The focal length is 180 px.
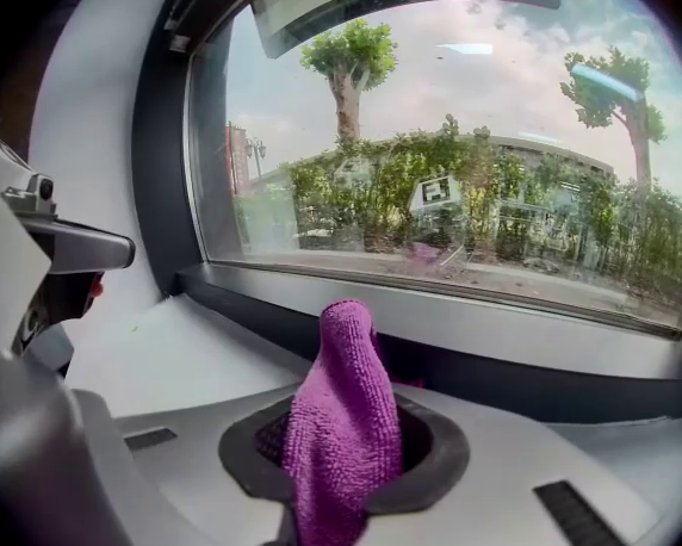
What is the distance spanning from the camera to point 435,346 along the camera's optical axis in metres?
0.088

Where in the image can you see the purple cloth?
[343,421]

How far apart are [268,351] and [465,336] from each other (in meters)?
0.173

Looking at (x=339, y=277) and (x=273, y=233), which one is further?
(x=273, y=233)

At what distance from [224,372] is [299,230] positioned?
188 mm

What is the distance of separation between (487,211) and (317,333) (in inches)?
6.87

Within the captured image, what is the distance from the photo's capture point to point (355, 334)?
0.086 meters

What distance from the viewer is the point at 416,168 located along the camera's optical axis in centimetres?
14.7

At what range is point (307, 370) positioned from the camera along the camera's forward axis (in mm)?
142

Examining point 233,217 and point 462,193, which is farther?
point 233,217

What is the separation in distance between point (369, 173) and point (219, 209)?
0.329 m

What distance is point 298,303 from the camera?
0.149 metres

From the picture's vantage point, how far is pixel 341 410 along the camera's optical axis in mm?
63

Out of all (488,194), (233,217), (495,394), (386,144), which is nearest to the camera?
(495,394)

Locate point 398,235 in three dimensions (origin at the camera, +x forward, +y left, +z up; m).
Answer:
(0.173, -0.057, 0.038)

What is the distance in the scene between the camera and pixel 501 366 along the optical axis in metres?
0.069

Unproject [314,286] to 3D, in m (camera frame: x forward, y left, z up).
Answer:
(0.182, 0.027, -0.014)

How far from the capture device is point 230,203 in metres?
0.312
